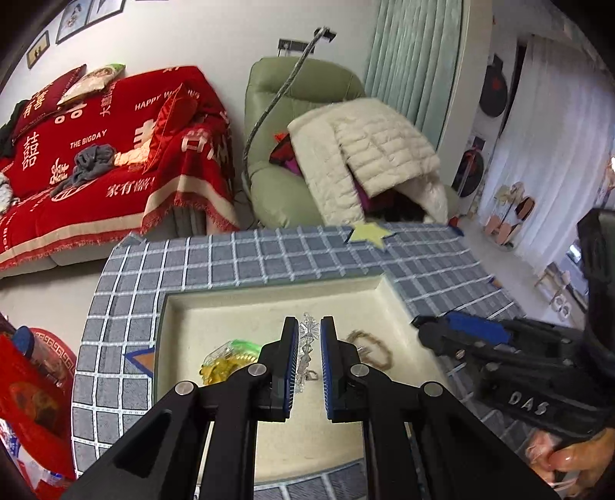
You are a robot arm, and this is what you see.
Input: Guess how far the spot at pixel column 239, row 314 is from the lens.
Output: 0.277 m.
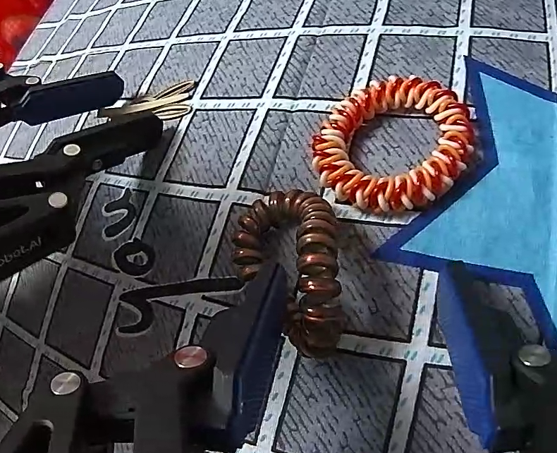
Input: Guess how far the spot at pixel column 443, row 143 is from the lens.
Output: 0.133 m.
